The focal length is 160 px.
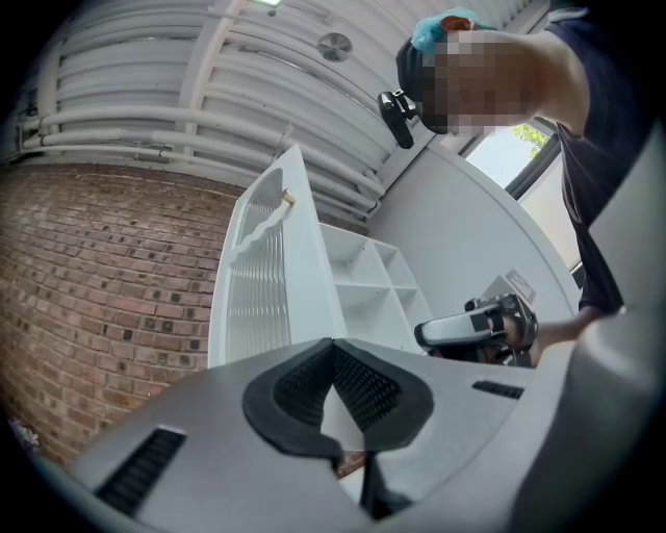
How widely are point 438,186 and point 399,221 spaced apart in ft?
1.565

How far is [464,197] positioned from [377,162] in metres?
0.967

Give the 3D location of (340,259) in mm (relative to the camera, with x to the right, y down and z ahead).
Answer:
(53, -40, 1001)

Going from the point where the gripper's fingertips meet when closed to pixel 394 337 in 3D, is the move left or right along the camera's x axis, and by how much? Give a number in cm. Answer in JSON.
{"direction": "right", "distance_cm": 27.8}

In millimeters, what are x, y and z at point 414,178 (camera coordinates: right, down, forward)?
(798, -852, 1309)

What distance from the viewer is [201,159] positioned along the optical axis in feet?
2.461

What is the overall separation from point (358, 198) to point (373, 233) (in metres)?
0.489

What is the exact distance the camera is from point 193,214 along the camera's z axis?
694 millimetres

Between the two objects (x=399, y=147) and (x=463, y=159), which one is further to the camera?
(x=399, y=147)

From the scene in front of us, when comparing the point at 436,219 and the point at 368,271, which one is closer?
the point at 368,271

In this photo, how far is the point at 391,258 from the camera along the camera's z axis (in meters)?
1.072

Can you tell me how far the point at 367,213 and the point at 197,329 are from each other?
1620 millimetres

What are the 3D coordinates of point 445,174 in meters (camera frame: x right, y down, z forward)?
(0.961, -0.779, 1.048)

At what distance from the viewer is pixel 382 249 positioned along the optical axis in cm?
99.6

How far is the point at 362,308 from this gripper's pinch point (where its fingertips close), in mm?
771

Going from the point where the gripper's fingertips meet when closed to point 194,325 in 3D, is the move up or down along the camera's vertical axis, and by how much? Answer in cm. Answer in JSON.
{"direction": "down", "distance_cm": 17.4}

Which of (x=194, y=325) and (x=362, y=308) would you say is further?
(x=362, y=308)

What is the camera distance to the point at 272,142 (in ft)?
2.678

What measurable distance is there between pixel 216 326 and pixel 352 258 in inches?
32.55

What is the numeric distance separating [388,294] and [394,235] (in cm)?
90.6

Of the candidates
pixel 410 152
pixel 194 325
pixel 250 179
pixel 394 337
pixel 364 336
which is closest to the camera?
pixel 194 325

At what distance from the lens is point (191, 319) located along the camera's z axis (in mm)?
468

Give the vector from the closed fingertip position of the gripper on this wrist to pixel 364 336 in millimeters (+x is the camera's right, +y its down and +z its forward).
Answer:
(161, 320, 665)

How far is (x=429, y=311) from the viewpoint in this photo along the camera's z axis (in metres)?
0.803

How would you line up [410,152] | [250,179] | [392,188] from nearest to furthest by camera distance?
[250,179] → [410,152] → [392,188]

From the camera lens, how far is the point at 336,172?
110.8 cm

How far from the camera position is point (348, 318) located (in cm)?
79.8
